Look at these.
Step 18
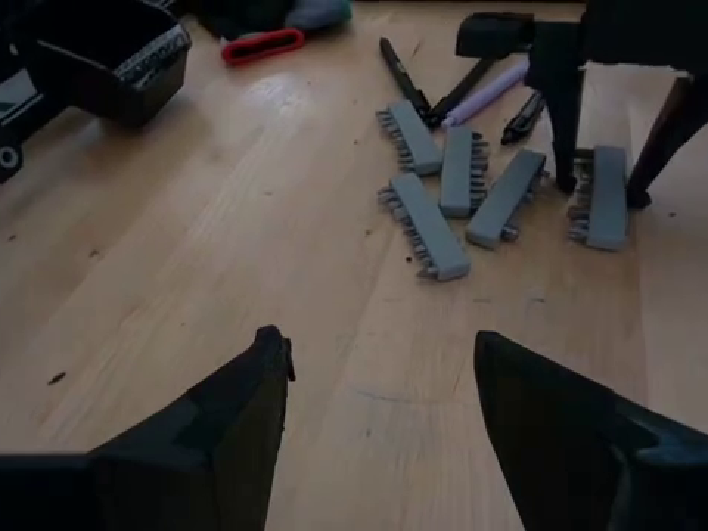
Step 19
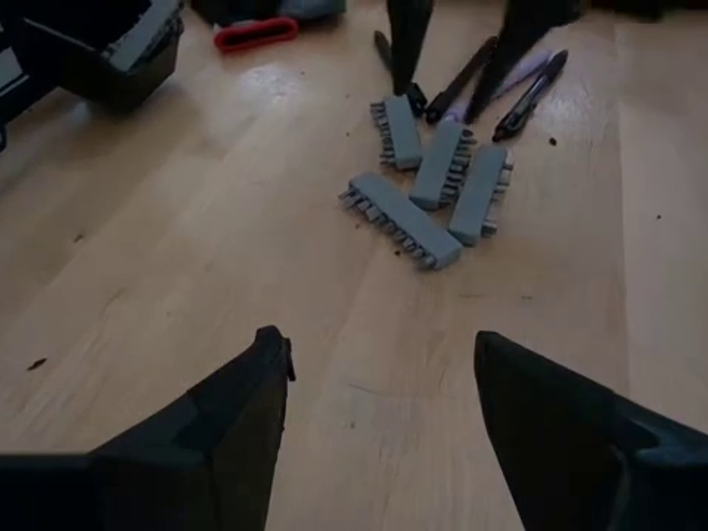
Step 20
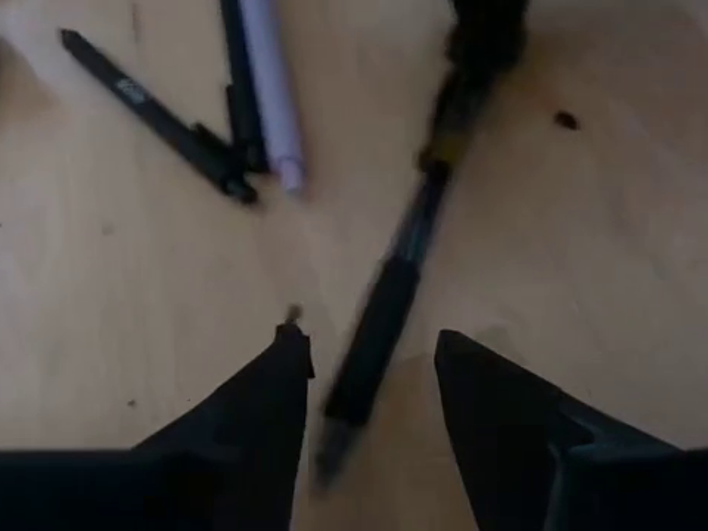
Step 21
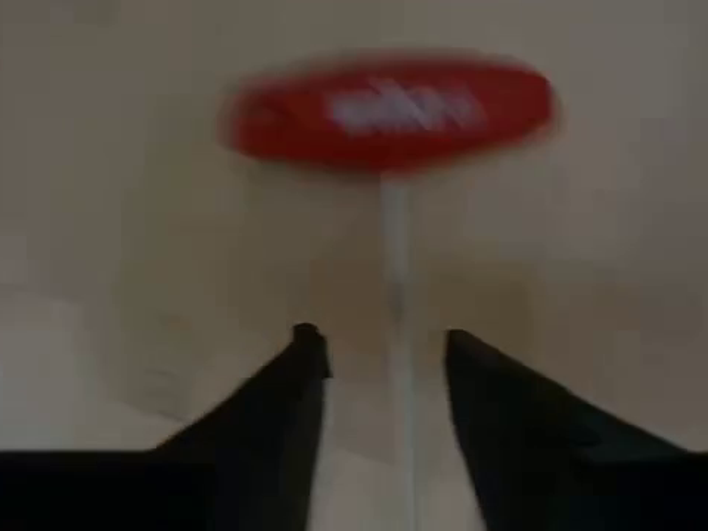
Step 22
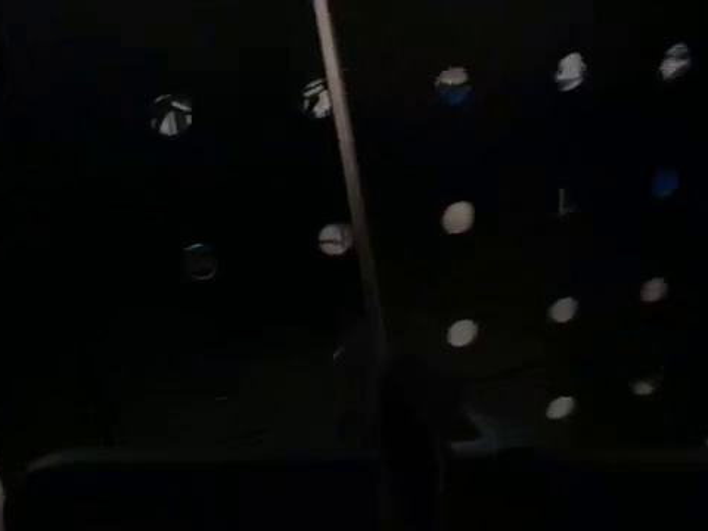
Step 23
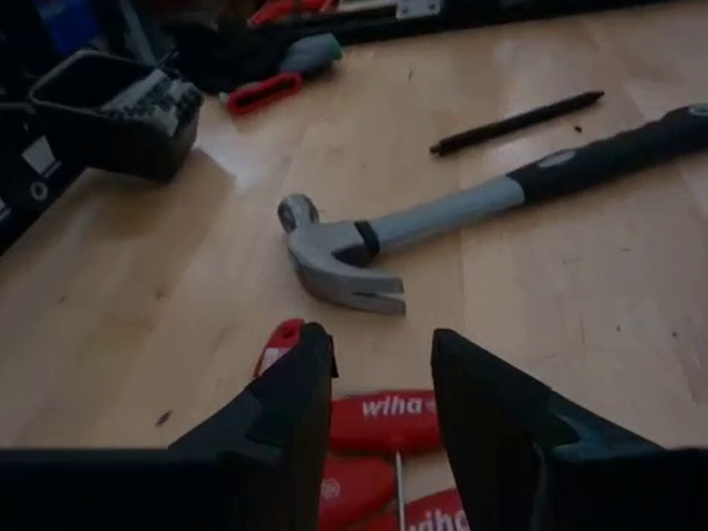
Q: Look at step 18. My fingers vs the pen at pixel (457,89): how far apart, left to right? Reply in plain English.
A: Measured left/right from the fingertips, the pen at pixel (457,89) sits 83 mm to the right.
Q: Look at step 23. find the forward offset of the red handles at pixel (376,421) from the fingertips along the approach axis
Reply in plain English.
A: The red handles at pixel (376,421) lie ahead of the gripper tips, along the gripper axis, by 67 mm.
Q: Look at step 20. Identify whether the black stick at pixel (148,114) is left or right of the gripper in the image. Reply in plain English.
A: The lateral correction needed for the black stick at pixel (148,114) is to the left.
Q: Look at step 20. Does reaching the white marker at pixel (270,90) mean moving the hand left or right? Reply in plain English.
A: Horizontally, the white marker at pixel (270,90) is offset from the gripper to the left.
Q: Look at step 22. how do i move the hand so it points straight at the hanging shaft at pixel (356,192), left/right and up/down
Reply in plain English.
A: Lining the jaws up with the hanging shaft at pixel (356,192) requires a translation of 6 mm to the left and 34 mm up.
